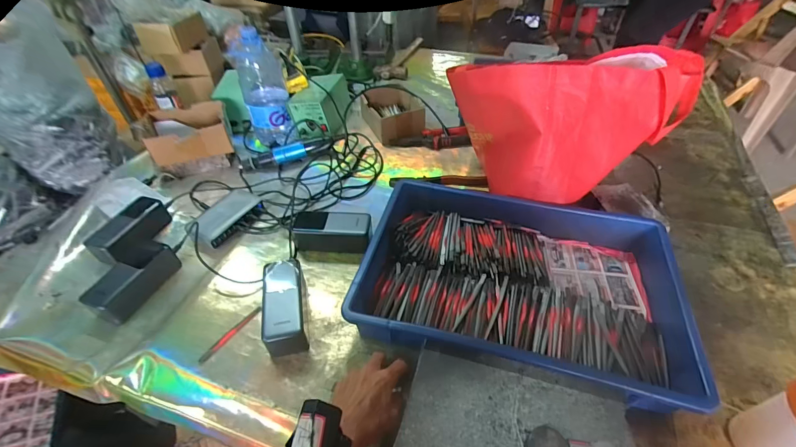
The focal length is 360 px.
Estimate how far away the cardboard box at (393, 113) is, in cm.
86.5
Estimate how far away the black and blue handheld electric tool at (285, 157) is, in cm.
78.4
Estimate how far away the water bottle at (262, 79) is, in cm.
79.0
